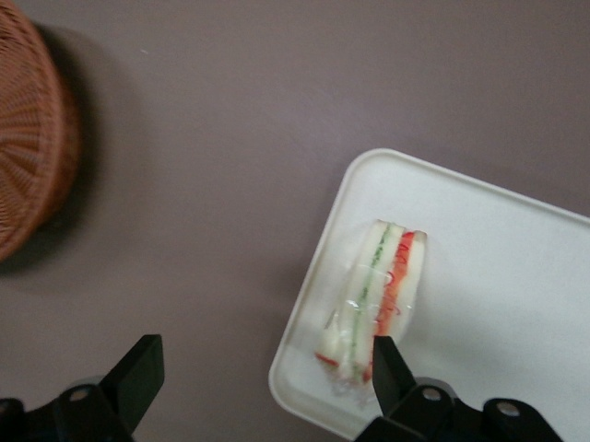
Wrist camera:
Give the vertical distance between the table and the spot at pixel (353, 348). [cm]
Roughly 6.3 cm

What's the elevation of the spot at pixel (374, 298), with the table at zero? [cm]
Roughly 4.9 cm

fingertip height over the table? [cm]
Roughly 18.3 cm

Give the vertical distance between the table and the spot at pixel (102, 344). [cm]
Roughly 0.0 cm

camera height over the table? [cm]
Roughly 33.8 cm

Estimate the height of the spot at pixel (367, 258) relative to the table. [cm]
Roughly 3.7 cm

